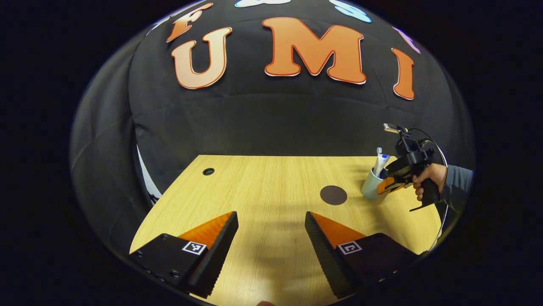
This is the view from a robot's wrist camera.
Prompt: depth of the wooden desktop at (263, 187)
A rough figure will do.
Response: 0.48 m

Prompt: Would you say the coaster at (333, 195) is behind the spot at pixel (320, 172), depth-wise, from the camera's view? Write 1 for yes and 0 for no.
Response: 0

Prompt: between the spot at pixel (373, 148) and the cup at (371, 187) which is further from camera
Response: The spot at pixel (373, 148)

